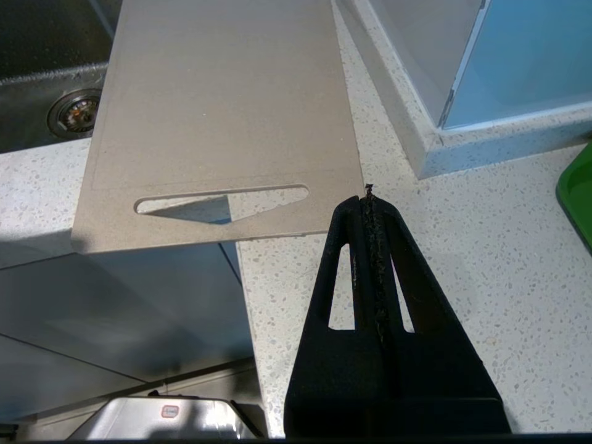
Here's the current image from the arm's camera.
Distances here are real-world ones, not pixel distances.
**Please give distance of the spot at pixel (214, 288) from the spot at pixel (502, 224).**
approximately 15.2 inches

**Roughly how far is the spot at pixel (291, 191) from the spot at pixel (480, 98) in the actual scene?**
approximately 6.8 inches

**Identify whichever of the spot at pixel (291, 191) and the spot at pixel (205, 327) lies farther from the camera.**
the spot at pixel (205, 327)

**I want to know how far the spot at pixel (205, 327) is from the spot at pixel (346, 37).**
approximately 20.7 inches

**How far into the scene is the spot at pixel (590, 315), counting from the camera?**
approximately 11.5 inches

